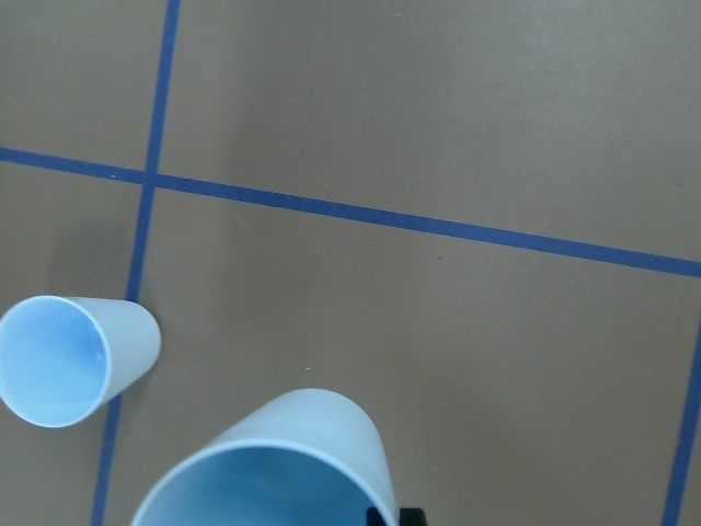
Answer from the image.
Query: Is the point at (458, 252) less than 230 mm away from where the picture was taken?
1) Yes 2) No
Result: 2
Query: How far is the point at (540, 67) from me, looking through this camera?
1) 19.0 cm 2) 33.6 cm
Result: 2
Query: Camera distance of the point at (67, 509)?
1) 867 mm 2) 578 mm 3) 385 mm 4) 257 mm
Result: 3
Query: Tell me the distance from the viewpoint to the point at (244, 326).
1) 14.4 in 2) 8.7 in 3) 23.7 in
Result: 1
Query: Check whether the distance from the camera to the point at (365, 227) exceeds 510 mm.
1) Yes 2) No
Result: 2
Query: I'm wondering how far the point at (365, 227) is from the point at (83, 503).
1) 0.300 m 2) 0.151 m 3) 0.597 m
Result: 1
